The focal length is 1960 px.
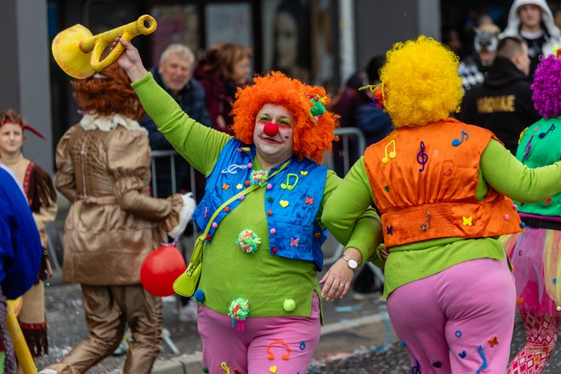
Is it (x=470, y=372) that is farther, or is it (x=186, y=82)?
(x=186, y=82)

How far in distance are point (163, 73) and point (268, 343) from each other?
21.2 ft

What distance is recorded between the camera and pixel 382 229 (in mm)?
8327

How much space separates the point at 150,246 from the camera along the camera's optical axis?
11579 millimetres

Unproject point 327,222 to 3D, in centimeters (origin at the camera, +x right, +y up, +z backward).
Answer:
(20, -15, -831)

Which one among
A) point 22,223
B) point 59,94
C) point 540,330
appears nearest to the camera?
point 22,223

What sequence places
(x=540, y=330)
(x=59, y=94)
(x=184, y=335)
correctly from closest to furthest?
1. (x=540, y=330)
2. (x=184, y=335)
3. (x=59, y=94)

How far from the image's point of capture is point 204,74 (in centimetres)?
1596

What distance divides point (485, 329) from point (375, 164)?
2.73 feet

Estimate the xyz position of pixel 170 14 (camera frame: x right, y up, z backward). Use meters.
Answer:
(-1.56, 2.45, -27.73)

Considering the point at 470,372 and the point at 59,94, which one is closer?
the point at 470,372

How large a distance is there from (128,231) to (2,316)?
159 inches

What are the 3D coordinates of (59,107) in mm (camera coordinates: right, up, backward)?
(-2946, 1057, -26085)

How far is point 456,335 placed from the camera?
25.8 ft

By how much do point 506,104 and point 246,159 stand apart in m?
5.20

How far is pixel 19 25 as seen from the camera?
17684 mm

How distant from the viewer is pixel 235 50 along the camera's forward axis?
15.9 m

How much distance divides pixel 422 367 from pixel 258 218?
980 mm

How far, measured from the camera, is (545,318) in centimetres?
1025

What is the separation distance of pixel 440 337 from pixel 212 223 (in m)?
1.22

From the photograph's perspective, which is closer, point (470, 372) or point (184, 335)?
point (470, 372)

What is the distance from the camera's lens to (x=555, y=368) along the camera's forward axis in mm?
12388

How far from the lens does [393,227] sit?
808cm
